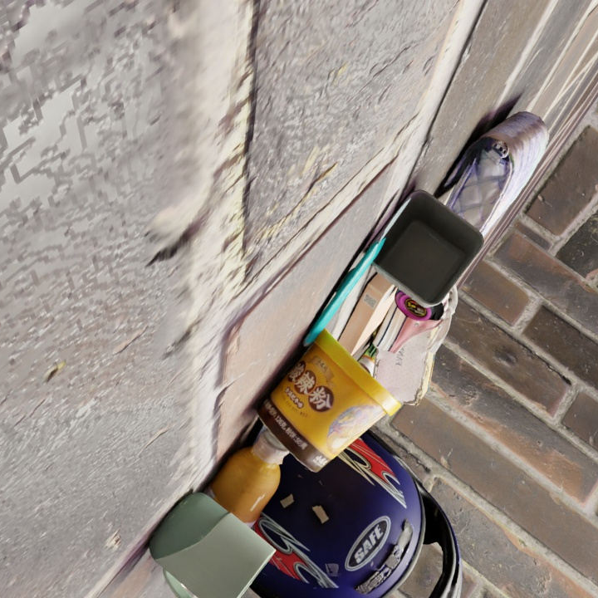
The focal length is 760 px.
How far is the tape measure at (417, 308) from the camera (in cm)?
93.6
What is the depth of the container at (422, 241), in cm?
79.9
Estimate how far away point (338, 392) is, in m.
0.753
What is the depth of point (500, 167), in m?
0.913
